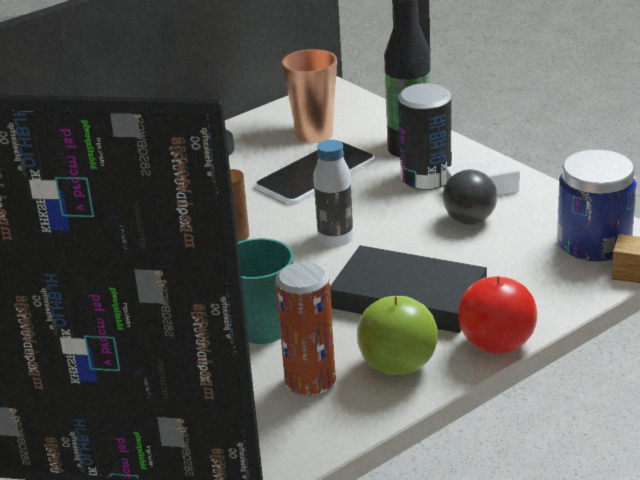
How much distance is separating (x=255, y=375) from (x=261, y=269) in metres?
0.129

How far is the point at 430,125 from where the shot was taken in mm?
1678

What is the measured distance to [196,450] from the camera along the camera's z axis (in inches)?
43.42

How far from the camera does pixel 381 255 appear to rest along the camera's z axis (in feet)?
5.110

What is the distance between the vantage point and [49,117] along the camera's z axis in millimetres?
958

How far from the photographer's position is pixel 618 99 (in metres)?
3.531

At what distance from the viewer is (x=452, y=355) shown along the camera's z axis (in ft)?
4.696

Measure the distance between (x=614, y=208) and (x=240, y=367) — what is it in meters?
0.631

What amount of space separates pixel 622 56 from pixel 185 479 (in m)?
2.883

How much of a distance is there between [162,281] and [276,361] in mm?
440

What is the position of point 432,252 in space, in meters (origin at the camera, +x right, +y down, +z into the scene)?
(0.133, 0.015, 1.605)

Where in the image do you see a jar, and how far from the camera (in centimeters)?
[595,203], 152.1 centimeters

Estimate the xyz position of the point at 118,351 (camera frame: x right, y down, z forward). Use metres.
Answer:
(-0.157, 0.087, 1.061)

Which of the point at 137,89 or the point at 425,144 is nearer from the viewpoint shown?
the point at 425,144

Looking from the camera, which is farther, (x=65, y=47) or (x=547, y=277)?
(x=65, y=47)

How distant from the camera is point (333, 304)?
4.964ft

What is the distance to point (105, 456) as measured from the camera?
44.22 inches

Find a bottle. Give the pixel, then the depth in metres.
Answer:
(333, 195), 1.590 metres

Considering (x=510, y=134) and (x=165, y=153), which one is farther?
(x=510, y=134)
